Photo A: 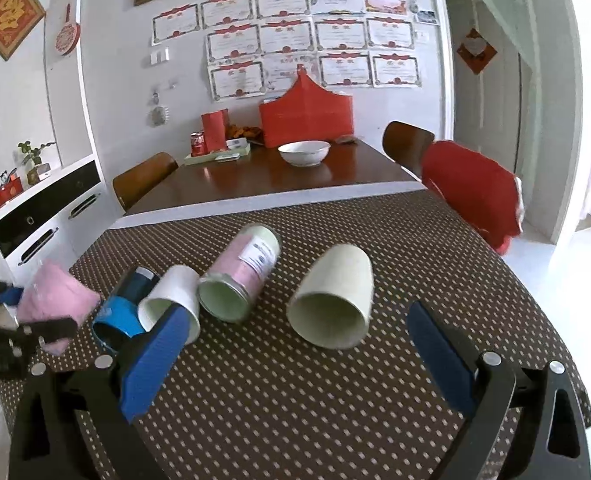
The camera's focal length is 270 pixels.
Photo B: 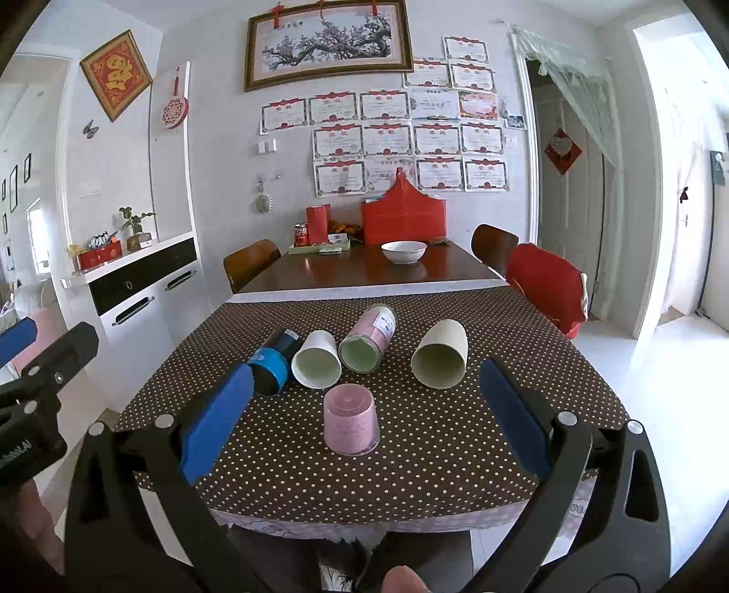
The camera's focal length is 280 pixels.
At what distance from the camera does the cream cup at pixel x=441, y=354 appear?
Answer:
Roughly 42.6cm
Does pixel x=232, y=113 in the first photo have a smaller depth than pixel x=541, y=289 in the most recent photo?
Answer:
No
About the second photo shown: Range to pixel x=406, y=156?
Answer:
Roughly 142.4cm
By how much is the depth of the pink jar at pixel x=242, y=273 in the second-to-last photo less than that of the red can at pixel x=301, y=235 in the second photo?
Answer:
108.1cm
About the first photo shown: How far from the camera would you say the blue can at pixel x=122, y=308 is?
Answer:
Roughly 26.1cm
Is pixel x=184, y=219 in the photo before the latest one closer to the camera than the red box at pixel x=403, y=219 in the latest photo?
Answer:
Yes
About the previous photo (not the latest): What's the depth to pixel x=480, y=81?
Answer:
Roughly 158.8cm
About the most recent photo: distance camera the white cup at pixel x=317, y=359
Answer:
Roughly 41.4cm
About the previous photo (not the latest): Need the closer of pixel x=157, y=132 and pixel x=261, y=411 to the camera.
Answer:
Pixel x=261, y=411
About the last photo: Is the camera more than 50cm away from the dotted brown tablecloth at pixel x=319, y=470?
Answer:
No
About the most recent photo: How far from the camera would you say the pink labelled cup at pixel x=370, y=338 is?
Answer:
Roughly 42.5cm
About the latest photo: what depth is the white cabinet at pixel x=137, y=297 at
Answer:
Roughly 102.5cm
